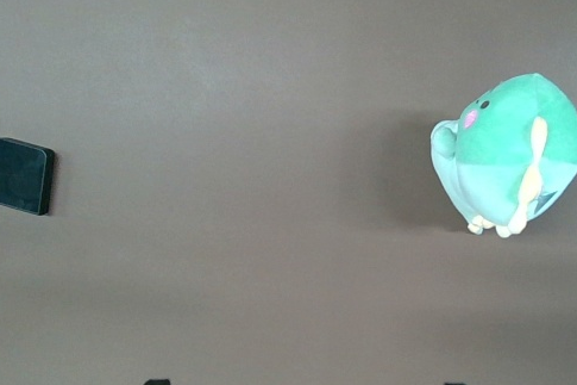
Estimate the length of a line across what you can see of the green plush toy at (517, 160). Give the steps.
Real span ≈ 10.7 cm
Endpoints: (478, 99), (547, 208)
Span in the image = √((547 - 478)² + (208 - 99)²) = 129 px
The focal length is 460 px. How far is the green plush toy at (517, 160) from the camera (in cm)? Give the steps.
Distance = focal length · real span / span in the image = 460 · 10.7 / 129 = 38.2 cm
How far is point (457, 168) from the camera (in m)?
0.408
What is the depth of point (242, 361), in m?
0.602
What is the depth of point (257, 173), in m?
0.561
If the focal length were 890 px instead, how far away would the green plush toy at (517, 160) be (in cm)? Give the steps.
Distance = focal length · real span / span in the image = 890 · 10.7 / 129 = 73.8 cm
